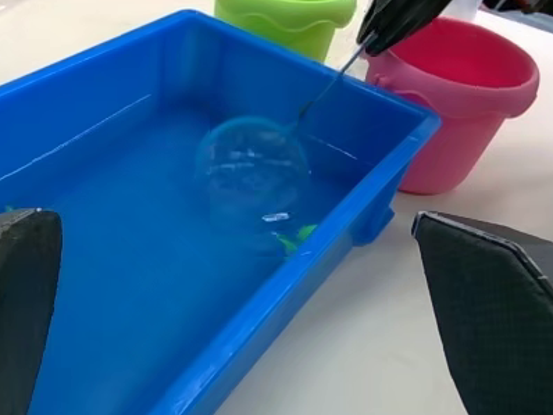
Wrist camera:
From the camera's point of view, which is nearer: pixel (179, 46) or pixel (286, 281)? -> Pixel (286, 281)
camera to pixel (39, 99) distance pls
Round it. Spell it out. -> Twenty-nine centimetres
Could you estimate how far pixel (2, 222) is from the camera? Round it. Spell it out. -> Seven centimetres
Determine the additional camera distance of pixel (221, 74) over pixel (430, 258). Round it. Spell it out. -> Thirty centimetres
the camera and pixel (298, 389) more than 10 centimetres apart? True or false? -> True
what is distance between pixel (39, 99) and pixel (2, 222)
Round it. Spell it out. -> Twenty-four centimetres
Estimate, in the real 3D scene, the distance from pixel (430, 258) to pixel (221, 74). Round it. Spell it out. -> Thirty-two centimetres
